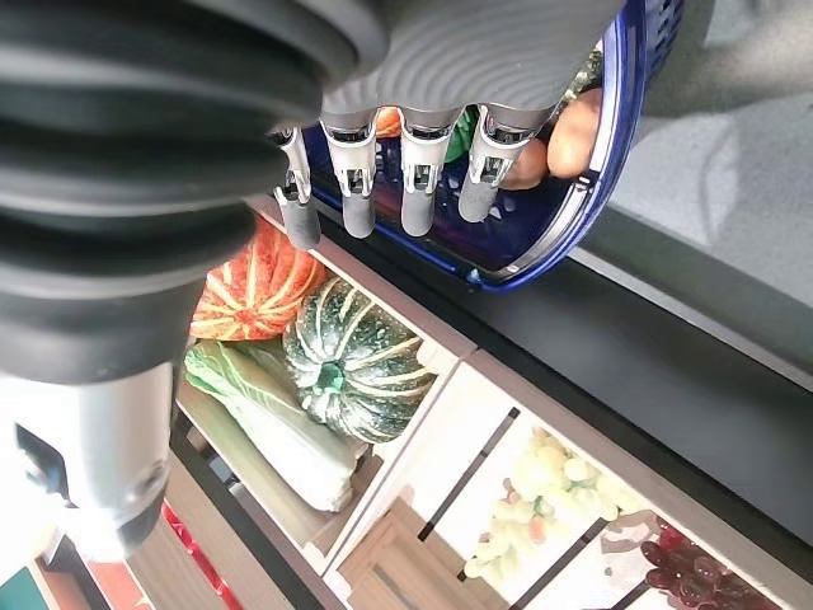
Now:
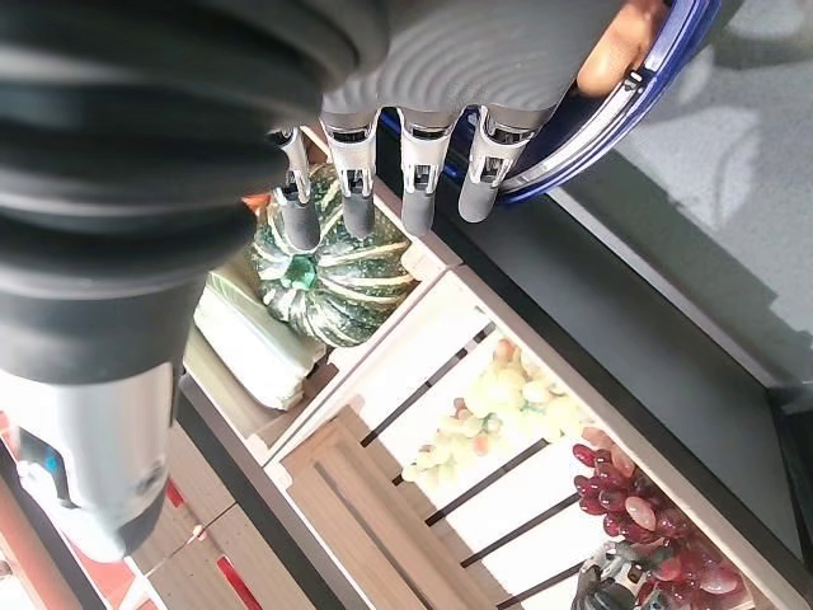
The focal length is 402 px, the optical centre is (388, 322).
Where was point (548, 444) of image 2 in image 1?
[607, 522]
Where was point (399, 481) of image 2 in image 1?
[463, 577]
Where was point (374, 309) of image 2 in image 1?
[402, 403]
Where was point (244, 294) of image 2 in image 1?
[285, 403]
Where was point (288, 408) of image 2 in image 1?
[340, 509]
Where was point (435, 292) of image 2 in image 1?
[454, 382]
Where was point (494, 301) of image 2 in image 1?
[514, 382]
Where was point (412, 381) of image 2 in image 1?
[458, 466]
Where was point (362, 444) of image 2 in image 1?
[420, 538]
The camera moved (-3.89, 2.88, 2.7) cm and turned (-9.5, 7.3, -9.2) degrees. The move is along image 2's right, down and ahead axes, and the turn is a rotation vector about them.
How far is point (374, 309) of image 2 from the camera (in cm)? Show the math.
Same point in image 1: (402, 403)
Lens distortion: small
With the camera's turn undone = (402, 403) rotated by (9.5, -7.3, 9.2) degrees = (343, 333)
Parallax in x = 343 − 374 = -31 px
Pixels from centre = 343 − 388 = -45 px
Depth = (focal length × move right − pixels from centre × move ahead) ÷ parallax = (402 × (-3.89) − (-45) × 2.7) ÷ (-31) = (-1563.78 − (-121.5)) ÷ (-31) = -1442.28 ÷ (-31) = 46.5 cm
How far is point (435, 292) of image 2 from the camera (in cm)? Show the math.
Same point in image 1: (454, 382)
Lens distortion: small
With the camera's turn undone = (454, 382) rotated by (9.5, -7.3, 9.2) degrees = (397, 320)
Parallax in x = 397 − 435 = -38 px
Pixels from centre = 397 − 388 = 9 px
Depth = (focal length × move right − pixels from centre × move ahead) ÷ parallax = (402 × (-3.89) − 9 × 2.7) ÷ (-38) = (-1563.78 − 24.3) ÷ (-38) = -1588.08 ÷ (-38) = 41.8 cm
